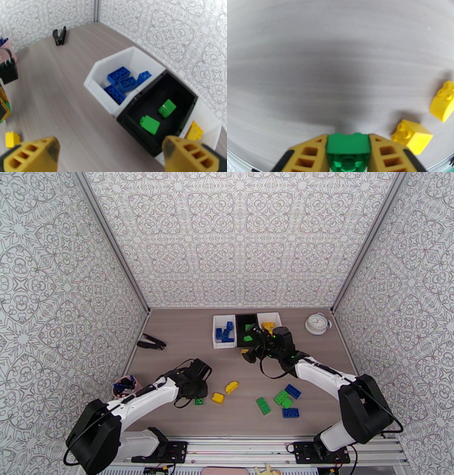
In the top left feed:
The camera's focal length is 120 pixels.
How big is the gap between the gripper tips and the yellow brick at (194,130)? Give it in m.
0.262 m
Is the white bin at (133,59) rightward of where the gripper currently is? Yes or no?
yes
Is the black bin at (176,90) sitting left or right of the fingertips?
right
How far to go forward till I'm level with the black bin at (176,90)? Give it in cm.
19.1 cm
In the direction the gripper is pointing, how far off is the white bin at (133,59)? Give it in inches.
11.8 in
